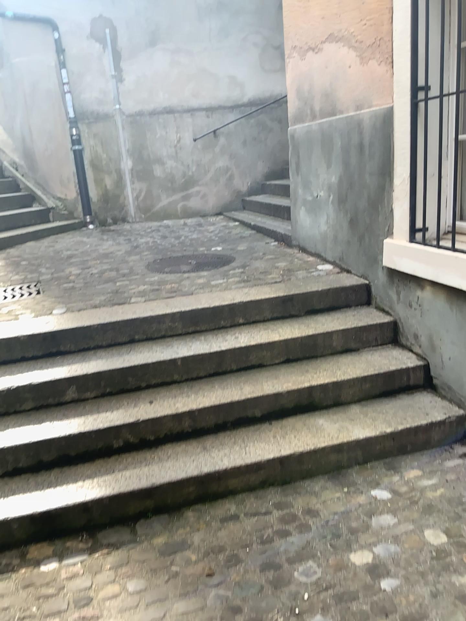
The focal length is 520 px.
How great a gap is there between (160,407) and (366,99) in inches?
82.2

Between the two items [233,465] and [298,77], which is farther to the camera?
[298,77]

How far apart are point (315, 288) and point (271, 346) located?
557 millimetres

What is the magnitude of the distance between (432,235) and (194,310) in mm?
1363

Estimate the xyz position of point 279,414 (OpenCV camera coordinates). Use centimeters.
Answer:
(24, 56, 260)

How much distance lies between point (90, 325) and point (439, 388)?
192cm

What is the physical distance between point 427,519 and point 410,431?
52cm

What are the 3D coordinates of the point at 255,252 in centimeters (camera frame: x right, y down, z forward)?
(18, -40, 407)

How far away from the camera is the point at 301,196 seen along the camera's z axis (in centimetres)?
413

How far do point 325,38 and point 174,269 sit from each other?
183cm

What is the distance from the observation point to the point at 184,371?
275cm

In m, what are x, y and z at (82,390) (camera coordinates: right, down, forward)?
(-0.76, 0.44, 2.65)

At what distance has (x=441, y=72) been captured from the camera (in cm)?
258

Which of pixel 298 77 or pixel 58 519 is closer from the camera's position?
pixel 58 519

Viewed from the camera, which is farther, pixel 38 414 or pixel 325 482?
pixel 38 414

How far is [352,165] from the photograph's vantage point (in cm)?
329

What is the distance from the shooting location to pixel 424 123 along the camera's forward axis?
2.67m

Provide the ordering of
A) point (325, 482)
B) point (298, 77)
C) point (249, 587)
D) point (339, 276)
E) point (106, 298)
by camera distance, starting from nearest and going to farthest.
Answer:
point (249, 587)
point (325, 482)
point (106, 298)
point (339, 276)
point (298, 77)

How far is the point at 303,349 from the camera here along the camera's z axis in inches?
114

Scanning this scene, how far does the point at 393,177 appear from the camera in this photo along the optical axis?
2.81 m

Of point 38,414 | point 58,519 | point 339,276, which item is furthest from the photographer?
point 339,276

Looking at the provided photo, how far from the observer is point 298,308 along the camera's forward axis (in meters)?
3.13

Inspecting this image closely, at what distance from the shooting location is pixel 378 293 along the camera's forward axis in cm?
319
